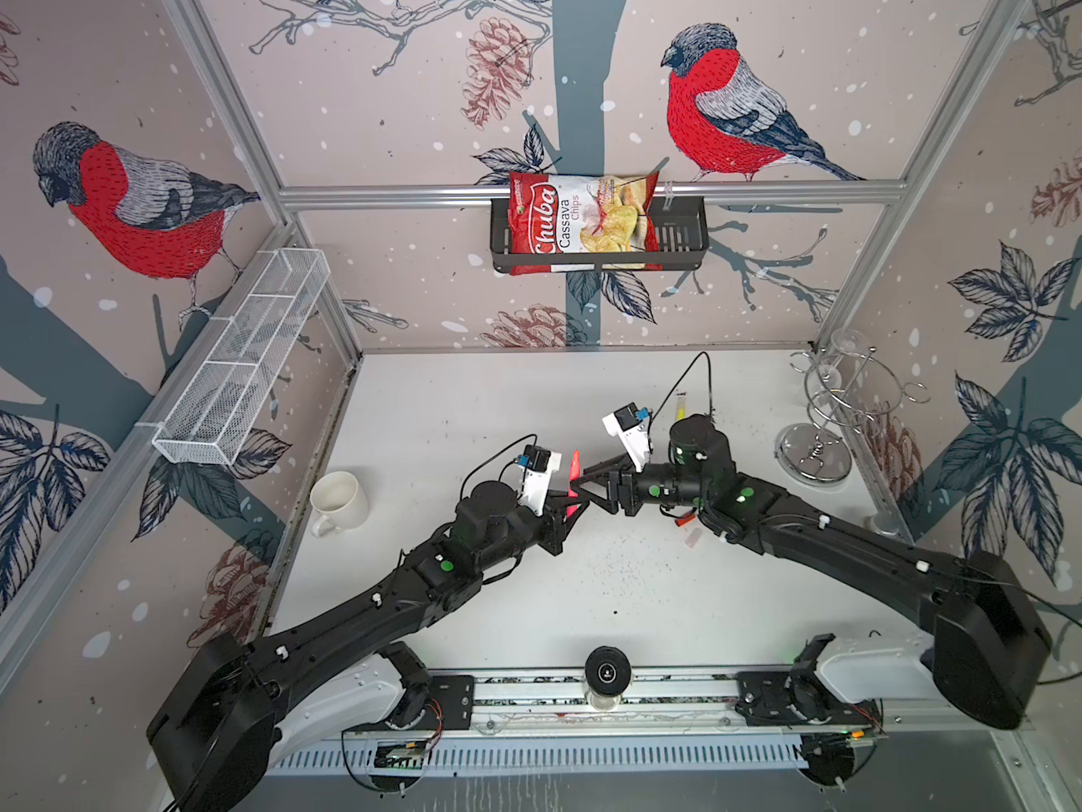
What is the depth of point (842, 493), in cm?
97.9
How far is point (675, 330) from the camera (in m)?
1.245
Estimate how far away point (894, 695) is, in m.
0.547
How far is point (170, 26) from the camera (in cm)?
71.6
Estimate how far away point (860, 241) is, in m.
1.051
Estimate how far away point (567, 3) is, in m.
0.759
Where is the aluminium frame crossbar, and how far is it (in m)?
(289, 195), 0.937 m
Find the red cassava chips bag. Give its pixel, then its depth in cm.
(550, 212), 89.1 cm
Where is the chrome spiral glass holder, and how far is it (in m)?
(854, 390), 1.141 m
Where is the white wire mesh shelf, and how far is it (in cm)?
(214, 414), 71.7 cm
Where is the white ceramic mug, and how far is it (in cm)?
(340, 501), 88.6 cm
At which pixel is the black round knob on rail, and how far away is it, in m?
(607, 670), 0.672 m
